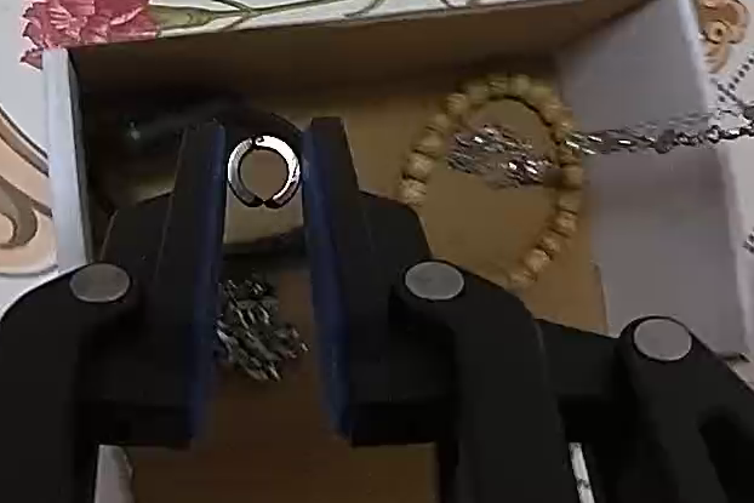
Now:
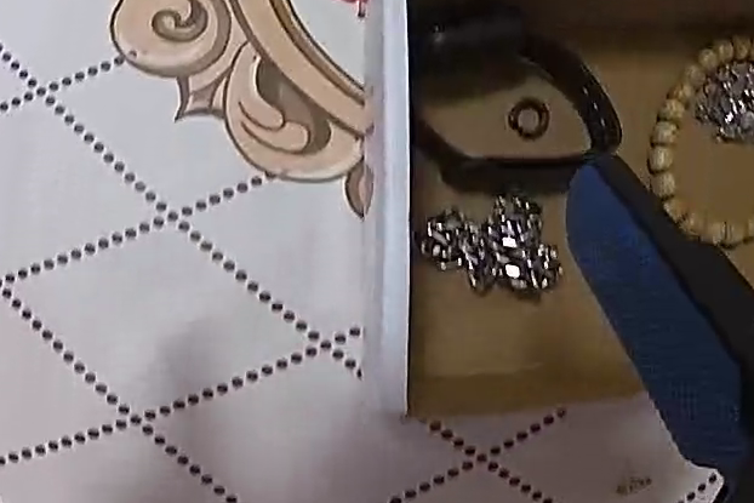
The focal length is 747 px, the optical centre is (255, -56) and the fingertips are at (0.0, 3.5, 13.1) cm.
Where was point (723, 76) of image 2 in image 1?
[476, 120]
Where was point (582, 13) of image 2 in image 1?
[307, 76]
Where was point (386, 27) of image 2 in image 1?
[52, 143]
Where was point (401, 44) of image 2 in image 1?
[70, 162]
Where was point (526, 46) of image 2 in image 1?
[241, 121]
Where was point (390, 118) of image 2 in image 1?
[65, 240]
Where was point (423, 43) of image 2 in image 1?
[116, 141]
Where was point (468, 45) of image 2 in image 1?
[169, 135]
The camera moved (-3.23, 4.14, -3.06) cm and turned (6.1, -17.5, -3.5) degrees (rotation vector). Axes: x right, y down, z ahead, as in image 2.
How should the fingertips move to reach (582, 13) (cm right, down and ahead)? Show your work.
Match in image 1: (307, 76)
Lens distortion: noticeable, but triangulation still works here
Corrected for the turn = (307, 76) rotated by (-6.1, 17.5, 3.5) degrees = (542, 184)
Parallax in y = 184 − 13 = 171 px
Pixels from centre = 184 − (-56) = 240 px
Depth = (focal length × move down − pixels from centre × move ahead) / parallax = (747 × 4.14 − 240 × (-3.06)) / 171 = (3092.58 − (-734.4)) / 171 = 3826.98 / 171 = 22.4 cm
Right of the camera ≈ 10.5 cm
Down from the camera ≈ 2.2 cm
Offset = (right, down, depth) − fingertips = (10.5, 2.2, 22.4) − (0.0, 3.5, 13.1) = (10.5, -1.3, 9.3) cm
Is that point where the fingertips would close? no
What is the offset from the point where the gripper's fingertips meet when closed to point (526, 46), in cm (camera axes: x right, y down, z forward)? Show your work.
Match in image 1: (241, 121)
Lens distortion: noticeable, but triangulation still works here
Corrected for the turn = (241, 121) rotated by (-6.1, 17.5, 3.5) degrees = (464, 223)
Parallax in y = 223 − 46 = 177 px
Pixels from centre = 223 − (-56) = 279 px
Depth = (focal length × move down − pixels from centre × move ahead) / parallax = (747 × 4.14 − 279 × (-3.06)) / 177 = (3092.58 − (-853.74)) / 177 = 3946.32 / 177 = 22.3 cm
Right of the camera ≈ 8.5 cm
Down from the camera ≈ 3.2 cm
Offset = (right, down, depth) − fingertips = (8.5, 3.2, 22.3) − (0.0, 3.5, 13.1) = (8.5, -0.3, 9.2) cm
Is that point where the fingertips would close? no
